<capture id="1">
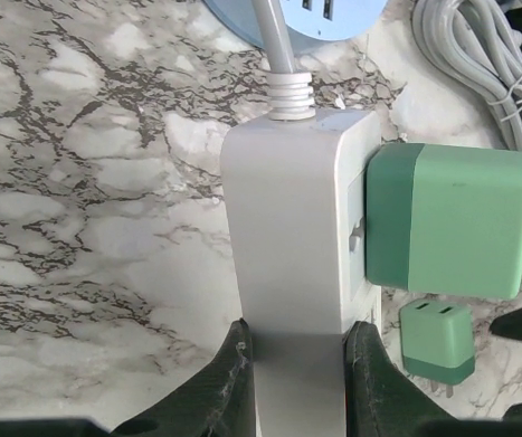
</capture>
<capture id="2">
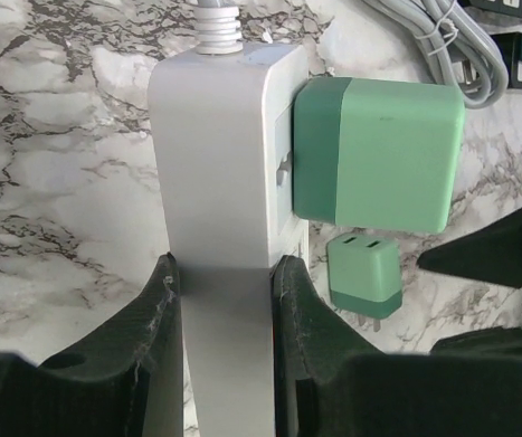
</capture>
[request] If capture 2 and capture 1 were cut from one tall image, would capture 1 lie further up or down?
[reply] up
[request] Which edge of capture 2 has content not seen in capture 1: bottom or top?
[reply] bottom
